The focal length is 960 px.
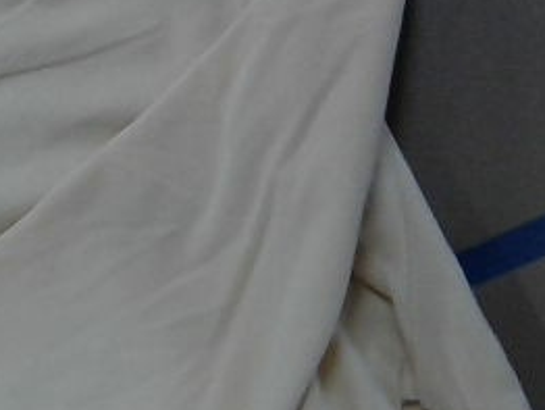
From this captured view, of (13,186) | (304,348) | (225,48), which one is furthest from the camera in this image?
(13,186)

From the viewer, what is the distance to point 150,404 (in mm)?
285

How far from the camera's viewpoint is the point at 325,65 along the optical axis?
25.8 centimetres

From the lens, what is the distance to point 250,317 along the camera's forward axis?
0.278 meters

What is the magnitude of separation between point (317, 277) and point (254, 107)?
0.051m

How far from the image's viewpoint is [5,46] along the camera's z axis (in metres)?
0.298

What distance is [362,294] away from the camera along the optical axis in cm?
26.6

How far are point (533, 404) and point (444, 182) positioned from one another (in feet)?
0.204

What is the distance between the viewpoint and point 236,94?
27.3 centimetres

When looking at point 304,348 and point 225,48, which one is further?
point 225,48

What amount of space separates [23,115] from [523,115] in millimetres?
147

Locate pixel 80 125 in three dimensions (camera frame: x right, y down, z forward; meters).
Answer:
(-0.059, -0.024, 0.293)

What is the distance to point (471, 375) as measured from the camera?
10.23 inches

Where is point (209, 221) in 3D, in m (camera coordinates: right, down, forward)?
(-0.019, 0.005, 0.283)

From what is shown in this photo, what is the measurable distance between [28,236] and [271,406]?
0.093 m

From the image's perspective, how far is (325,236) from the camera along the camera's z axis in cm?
25.4

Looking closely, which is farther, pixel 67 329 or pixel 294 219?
pixel 67 329

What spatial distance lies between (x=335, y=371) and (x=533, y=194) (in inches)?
2.77

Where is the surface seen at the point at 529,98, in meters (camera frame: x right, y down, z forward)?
(0.068, -0.029, 0.269)

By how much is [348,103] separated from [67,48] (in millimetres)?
94

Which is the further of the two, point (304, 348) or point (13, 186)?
point (13, 186)

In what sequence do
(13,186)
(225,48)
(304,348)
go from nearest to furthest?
(304,348) < (225,48) < (13,186)

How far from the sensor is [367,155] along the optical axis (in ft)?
0.829
